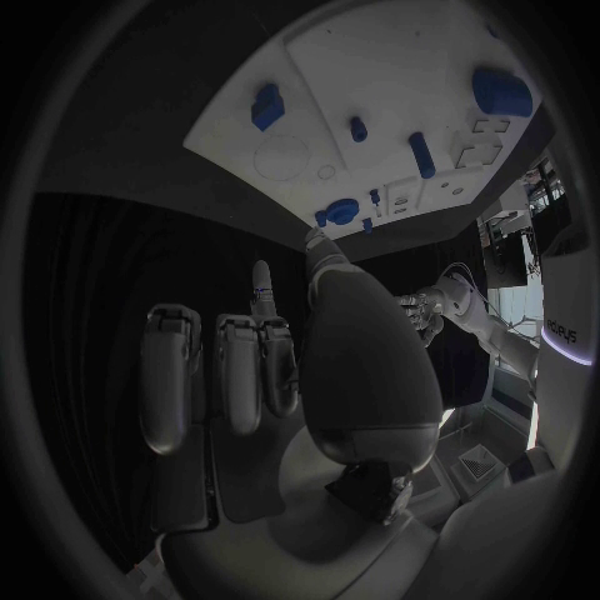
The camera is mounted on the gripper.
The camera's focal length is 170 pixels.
what's the real distance the spot at column 344, row 181 to the spot at column 180, row 193
22.2cm
So which is further, the spot at column 401, row 145 or the spot at column 180, row 193?
the spot at column 180, row 193
How much is the distance from the spot at column 248, row 211 to the spot at column 401, row 145?
23.1cm
The spot at column 229, row 141 nearer to the lens than the spot at column 248, row 211?
yes
I wonder if the spot at column 344, row 181 is further away from the camera than the spot at column 181, row 151.
yes
Camera distance of the spot at column 340, row 191?
23.1cm
